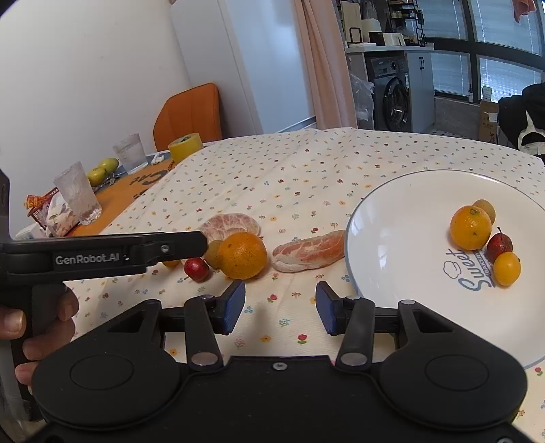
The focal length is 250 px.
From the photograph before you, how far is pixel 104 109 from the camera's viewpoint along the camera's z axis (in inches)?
37.54

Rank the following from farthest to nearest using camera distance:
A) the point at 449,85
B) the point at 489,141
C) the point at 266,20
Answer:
the point at 449,85 > the point at 489,141 > the point at 266,20

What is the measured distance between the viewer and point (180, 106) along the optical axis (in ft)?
3.679

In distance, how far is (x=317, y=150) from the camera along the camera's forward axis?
41.0cm

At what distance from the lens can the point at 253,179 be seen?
1.247ft

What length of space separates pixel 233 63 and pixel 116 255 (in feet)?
3.334

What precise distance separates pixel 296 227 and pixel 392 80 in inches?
67.88

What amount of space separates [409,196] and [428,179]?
31 millimetres

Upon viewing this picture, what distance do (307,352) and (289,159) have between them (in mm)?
296

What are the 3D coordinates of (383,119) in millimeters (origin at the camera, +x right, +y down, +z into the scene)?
(688, -713, 1505)

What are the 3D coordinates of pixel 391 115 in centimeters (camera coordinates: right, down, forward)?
(78.4, -77.8, 155.5)

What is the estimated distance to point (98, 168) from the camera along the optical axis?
0.664 meters

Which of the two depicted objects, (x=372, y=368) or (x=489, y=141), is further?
(x=489, y=141)

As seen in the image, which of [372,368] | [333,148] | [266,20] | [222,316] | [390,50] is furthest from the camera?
[390,50]

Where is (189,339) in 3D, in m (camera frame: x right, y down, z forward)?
(-0.026, 0.033, 0.064)

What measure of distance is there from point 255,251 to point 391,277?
0.110 m

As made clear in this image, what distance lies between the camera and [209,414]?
0.128 ft

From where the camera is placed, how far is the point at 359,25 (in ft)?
4.011

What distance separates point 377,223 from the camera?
205 mm

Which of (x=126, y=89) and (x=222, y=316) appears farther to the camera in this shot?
(x=126, y=89)

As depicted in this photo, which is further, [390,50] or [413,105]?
[413,105]

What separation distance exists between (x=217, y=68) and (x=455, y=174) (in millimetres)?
1087

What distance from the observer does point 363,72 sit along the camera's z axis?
127.0 cm
